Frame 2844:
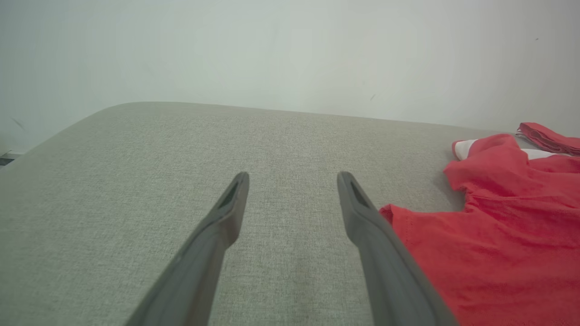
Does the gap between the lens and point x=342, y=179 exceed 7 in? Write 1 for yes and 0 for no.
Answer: 0
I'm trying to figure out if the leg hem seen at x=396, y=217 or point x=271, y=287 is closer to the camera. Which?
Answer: point x=271, y=287
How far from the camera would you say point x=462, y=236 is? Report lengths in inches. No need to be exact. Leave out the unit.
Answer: 8
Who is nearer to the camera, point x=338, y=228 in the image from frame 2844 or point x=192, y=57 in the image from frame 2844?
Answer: point x=338, y=228 in the image from frame 2844
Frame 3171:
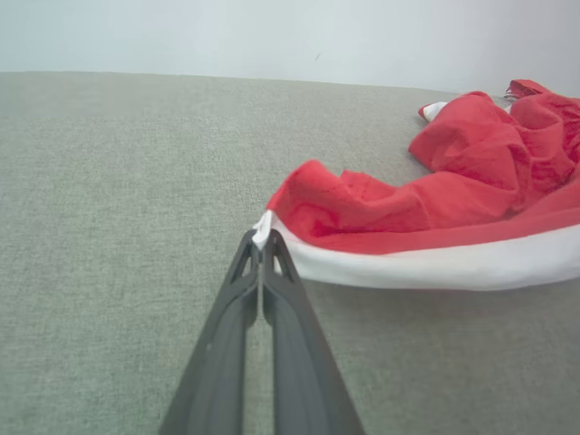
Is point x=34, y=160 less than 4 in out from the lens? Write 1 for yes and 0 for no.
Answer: 0
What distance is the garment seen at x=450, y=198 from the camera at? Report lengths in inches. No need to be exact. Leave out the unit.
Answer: 7
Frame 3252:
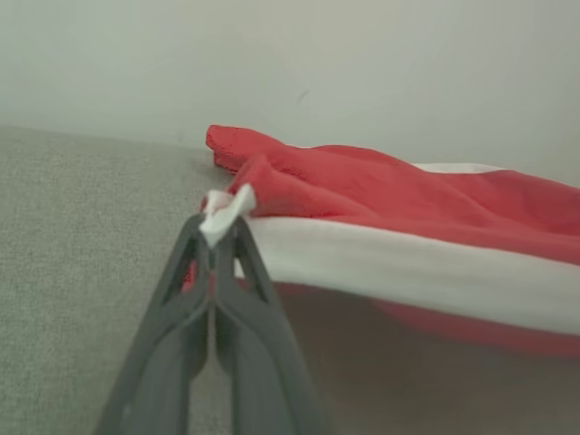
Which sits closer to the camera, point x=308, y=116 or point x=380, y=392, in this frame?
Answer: point x=380, y=392
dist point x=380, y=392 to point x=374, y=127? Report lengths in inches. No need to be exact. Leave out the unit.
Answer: 18
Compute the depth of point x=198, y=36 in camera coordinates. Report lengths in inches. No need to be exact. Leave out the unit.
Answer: 19
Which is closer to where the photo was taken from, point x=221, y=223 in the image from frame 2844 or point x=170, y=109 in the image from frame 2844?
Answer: point x=221, y=223 in the image from frame 2844
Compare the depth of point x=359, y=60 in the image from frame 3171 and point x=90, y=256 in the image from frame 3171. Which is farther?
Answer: point x=359, y=60 in the image from frame 3171
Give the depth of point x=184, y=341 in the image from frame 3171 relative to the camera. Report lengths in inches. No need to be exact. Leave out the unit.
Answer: 5
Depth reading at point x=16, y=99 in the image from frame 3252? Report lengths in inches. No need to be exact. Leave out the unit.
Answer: 18
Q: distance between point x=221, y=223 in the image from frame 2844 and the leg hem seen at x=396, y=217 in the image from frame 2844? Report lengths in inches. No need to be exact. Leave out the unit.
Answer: 7
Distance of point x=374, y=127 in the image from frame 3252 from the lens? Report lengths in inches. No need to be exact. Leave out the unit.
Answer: 25
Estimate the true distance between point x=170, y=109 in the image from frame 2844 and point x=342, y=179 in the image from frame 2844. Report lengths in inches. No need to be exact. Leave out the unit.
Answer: 17
